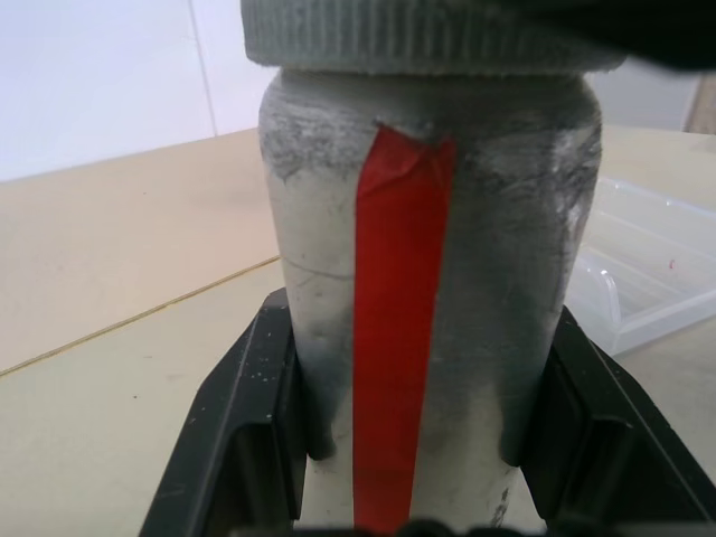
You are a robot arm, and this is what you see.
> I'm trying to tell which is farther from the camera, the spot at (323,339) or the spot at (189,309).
The spot at (189,309) is deeper.
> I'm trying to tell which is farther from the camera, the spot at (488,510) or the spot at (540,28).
The spot at (488,510) is deeper.
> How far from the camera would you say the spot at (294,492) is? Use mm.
That's 67 mm.
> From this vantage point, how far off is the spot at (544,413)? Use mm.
Around 69 mm.
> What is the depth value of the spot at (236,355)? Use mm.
69 mm, roughly.
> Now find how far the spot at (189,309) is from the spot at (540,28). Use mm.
Around 243 mm, point to point.
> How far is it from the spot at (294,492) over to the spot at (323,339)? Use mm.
Looks like 25 mm.
